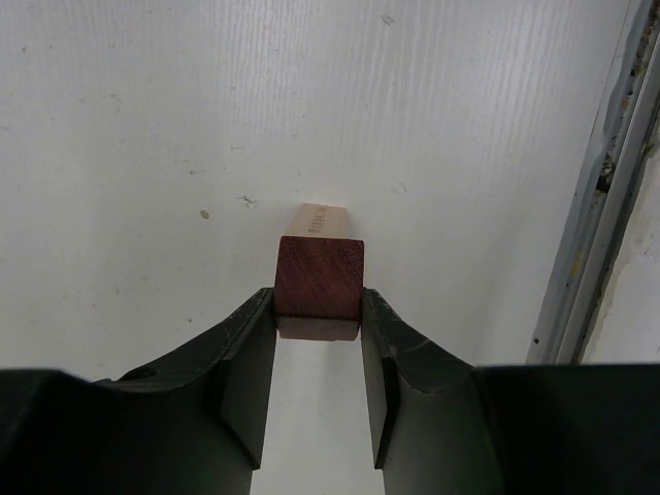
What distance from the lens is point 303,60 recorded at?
0.680 feet

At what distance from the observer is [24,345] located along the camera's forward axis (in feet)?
0.873

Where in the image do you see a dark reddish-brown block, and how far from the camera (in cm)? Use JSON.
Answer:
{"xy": [321, 276], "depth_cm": 13.6}

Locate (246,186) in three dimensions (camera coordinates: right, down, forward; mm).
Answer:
(-49, -38, 228)

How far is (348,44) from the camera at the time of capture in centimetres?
20.4

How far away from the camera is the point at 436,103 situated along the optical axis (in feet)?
0.692

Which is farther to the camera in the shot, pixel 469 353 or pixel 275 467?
pixel 275 467

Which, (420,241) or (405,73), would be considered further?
(420,241)

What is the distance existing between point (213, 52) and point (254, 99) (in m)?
0.031

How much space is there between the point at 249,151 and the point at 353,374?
0.153 m

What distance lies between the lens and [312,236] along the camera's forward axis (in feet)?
0.469

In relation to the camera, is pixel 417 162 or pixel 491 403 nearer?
pixel 491 403

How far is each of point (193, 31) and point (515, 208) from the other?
19.7 cm

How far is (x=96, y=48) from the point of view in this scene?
0.209m

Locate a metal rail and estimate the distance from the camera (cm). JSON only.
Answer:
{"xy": [608, 175], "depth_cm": 23.9}

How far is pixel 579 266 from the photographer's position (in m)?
0.249

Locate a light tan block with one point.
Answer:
[317, 219]

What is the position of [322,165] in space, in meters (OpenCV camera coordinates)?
(-0.006, -0.048, 0.223)

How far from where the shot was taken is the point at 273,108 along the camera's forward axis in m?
0.215

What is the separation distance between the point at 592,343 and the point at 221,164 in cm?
24.9
